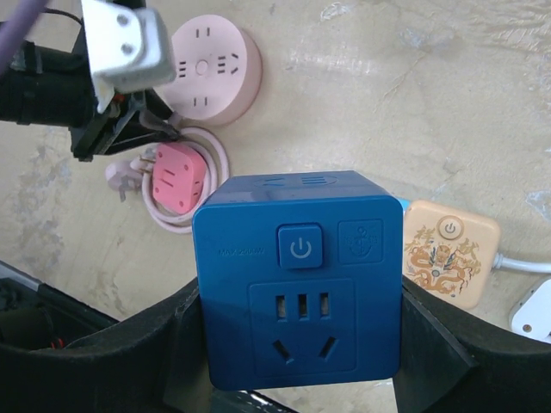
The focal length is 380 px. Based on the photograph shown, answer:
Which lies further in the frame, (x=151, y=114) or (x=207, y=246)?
(x=151, y=114)

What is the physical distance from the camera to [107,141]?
0.337 m

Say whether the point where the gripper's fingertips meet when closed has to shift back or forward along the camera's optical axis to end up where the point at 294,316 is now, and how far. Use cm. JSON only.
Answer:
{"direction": "back", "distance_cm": 4.1}

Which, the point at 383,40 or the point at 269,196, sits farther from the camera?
the point at 383,40

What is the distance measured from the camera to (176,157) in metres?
0.377

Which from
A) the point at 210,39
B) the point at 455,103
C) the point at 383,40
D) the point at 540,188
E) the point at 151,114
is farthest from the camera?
the point at 210,39

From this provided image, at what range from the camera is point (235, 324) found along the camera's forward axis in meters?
0.108

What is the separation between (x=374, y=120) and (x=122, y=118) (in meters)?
0.206

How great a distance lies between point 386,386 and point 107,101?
31.7cm

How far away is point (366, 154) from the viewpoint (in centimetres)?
32.4

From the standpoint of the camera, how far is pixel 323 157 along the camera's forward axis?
342mm

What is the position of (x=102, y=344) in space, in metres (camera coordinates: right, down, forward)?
(-0.033, 0.027, 0.075)

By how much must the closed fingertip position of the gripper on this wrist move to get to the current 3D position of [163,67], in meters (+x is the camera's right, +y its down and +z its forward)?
(-0.082, -0.116, 0.097)

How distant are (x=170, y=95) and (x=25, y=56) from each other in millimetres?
134

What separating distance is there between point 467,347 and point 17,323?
521mm

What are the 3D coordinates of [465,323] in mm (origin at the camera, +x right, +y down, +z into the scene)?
(44, 27, 82)

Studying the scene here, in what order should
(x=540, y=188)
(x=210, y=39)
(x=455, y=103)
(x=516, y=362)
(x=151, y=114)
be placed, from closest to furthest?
(x=516, y=362), (x=540, y=188), (x=455, y=103), (x=151, y=114), (x=210, y=39)

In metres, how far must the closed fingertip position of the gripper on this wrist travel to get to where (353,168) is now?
0.201

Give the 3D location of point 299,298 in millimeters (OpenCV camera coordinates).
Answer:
(7, 27, 107)

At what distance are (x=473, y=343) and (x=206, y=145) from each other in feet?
1.178

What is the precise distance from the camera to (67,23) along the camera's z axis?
491 millimetres

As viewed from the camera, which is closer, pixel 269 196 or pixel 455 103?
pixel 269 196

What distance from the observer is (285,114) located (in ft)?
1.178

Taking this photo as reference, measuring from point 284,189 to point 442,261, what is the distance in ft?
0.455

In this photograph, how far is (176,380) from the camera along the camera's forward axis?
90 millimetres

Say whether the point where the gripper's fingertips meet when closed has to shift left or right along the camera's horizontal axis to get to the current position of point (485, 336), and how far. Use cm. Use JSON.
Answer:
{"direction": "right", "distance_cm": 3.2}

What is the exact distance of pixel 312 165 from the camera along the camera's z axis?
13.65 inches
